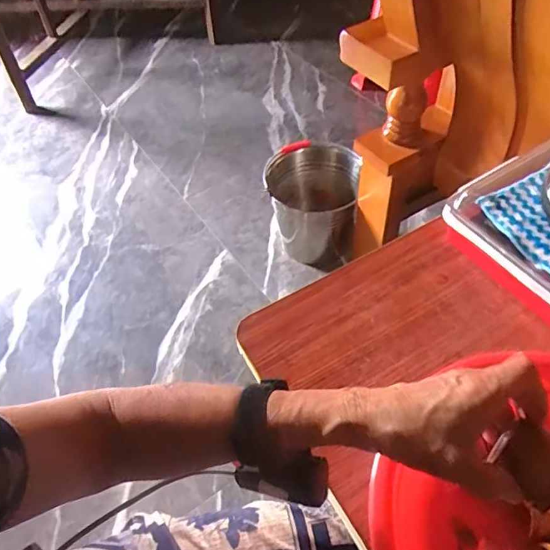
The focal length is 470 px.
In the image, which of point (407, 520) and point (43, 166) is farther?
point (43, 166)

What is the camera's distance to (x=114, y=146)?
5.704ft

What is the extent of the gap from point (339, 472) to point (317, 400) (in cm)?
20.4

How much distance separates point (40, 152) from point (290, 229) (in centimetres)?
111.8

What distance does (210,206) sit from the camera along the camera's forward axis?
148.1 centimetres

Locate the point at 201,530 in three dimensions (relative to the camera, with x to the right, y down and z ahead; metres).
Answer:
(-0.076, 0.264, 0.482)

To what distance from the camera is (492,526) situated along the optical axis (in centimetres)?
46.0

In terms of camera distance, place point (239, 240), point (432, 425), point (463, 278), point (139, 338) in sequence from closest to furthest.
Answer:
point (432, 425) < point (463, 278) < point (139, 338) < point (239, 240)

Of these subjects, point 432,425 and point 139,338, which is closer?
point 432,425

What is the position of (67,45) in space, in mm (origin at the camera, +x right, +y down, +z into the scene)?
(-953, -1054, 2130)

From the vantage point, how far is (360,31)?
0.813 m

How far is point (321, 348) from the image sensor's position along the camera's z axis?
579 mm

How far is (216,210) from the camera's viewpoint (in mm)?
1419

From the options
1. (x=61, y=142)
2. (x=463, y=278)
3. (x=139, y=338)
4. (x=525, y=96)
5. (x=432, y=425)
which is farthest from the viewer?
(x=61, y=142)

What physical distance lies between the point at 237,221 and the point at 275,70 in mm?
880

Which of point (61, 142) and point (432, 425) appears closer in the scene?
point (432, 425)

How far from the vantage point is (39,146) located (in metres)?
1.777

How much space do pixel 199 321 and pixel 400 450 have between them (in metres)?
0.905

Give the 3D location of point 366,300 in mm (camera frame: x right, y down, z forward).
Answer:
(121, 33, 613)

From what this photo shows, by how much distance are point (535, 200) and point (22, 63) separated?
7.226 ft

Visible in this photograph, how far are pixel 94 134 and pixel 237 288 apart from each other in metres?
0.960

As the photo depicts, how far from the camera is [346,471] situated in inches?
19.10

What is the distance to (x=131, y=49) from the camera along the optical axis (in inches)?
96.66
